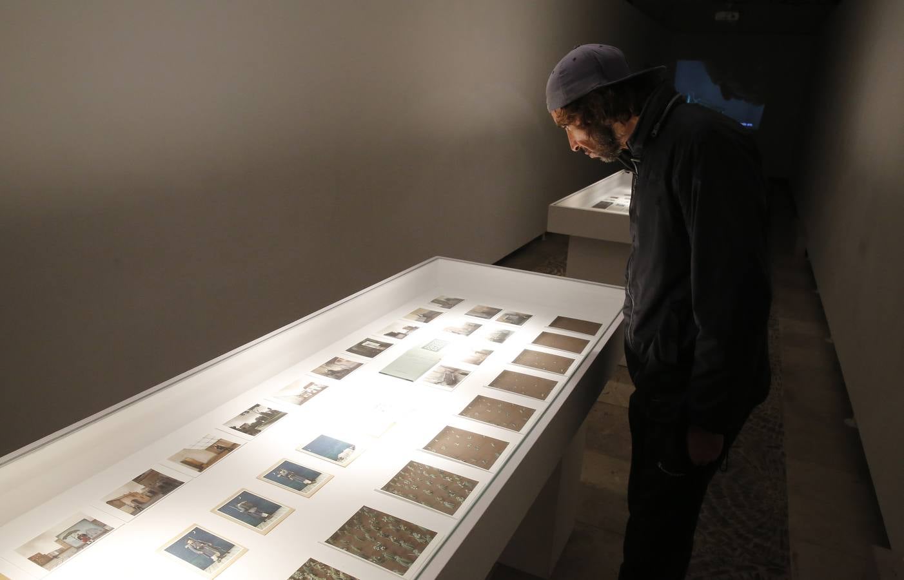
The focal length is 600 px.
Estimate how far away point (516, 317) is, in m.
2.18
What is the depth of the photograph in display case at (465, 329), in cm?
206.2
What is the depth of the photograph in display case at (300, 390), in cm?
158.7
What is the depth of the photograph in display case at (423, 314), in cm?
217.6
